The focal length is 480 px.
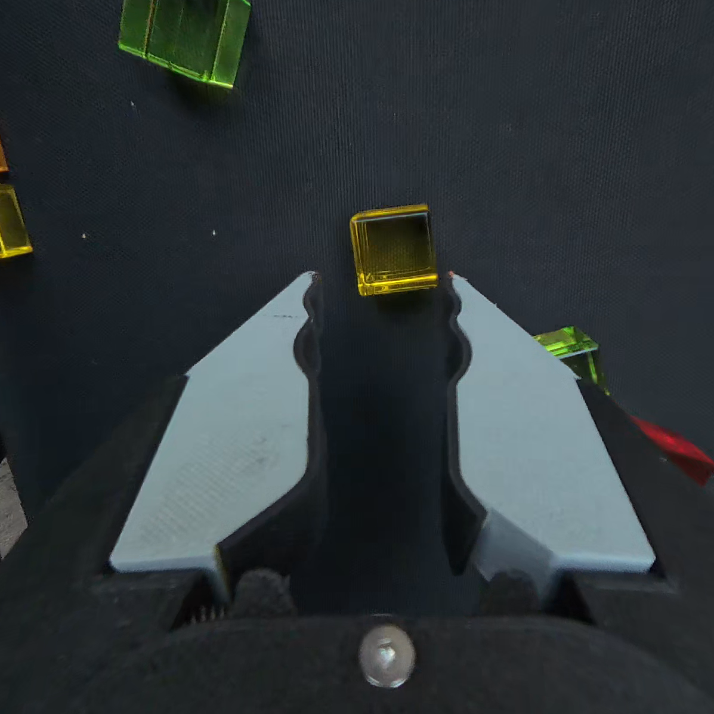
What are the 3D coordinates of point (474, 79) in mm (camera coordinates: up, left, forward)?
(88, -37, 142)

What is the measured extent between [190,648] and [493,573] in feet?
0.14

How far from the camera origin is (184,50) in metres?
0.13

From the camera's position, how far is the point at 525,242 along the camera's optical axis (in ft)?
0.52

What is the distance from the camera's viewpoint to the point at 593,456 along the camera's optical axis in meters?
0.08

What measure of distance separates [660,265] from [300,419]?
5.57 inches

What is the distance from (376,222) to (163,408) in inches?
3.35

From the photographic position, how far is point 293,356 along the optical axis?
0.10m

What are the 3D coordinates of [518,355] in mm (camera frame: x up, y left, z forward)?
(1, -34, 98)

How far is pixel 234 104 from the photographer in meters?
0.15

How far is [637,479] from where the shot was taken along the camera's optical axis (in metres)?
0.07

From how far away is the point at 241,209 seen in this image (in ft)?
0.54

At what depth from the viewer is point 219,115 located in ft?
0.51

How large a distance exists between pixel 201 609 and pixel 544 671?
4.2cm

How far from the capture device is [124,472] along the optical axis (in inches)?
3.07

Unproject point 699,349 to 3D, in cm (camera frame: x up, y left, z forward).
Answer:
(0.4, -12.5, 16.7)

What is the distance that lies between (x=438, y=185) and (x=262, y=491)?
0.393 ft
